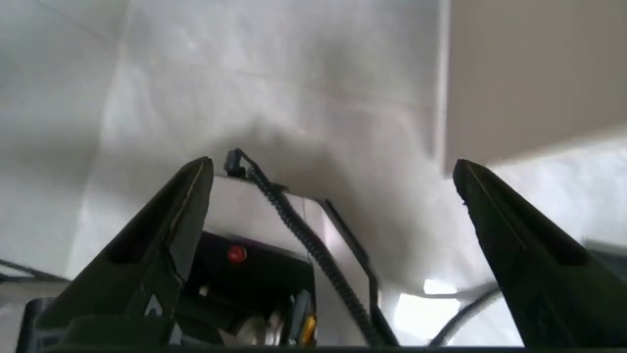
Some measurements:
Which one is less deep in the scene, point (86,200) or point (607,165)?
point (607,165)
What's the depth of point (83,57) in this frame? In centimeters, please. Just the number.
79.5
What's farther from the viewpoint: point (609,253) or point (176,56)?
point (176,56)
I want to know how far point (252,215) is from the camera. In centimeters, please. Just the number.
52.1
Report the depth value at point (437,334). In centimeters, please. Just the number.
67.8
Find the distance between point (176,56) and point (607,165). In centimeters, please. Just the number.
99.9
